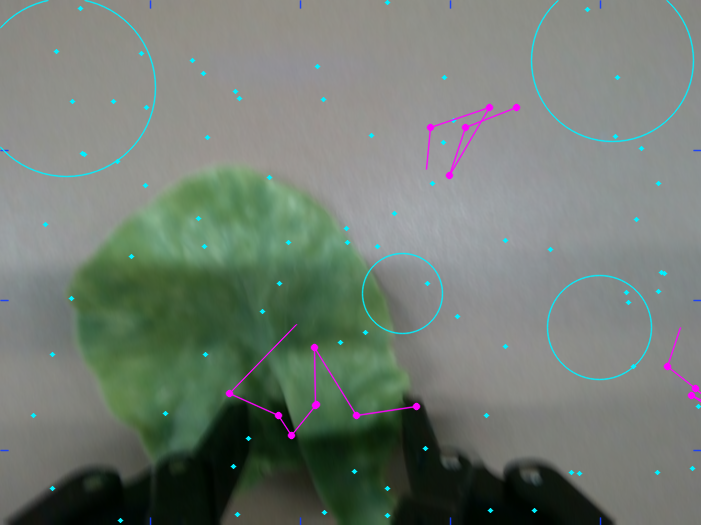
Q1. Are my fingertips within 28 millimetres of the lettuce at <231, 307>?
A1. no

